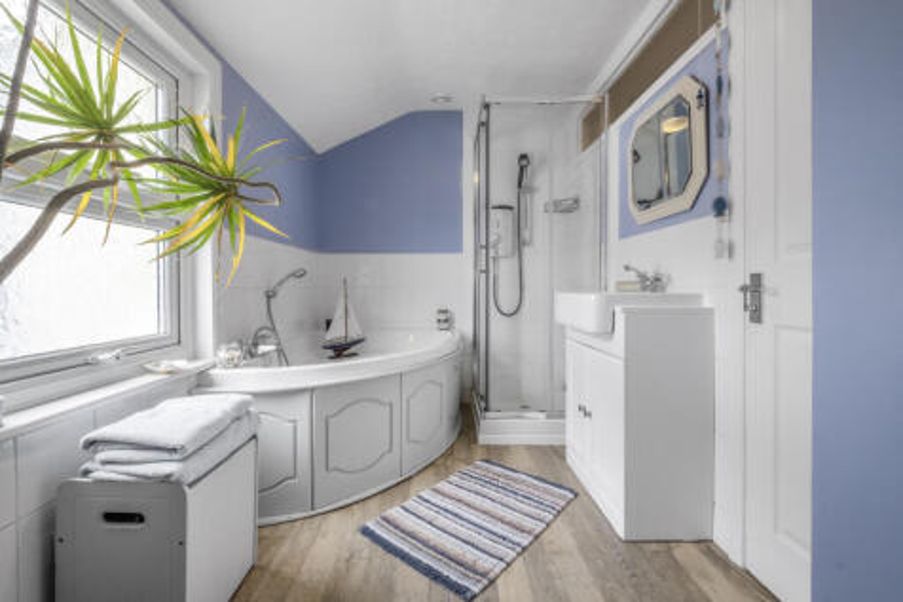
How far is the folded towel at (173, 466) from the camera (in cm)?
110.3
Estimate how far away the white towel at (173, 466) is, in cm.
110.3
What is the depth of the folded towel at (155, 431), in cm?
109.9
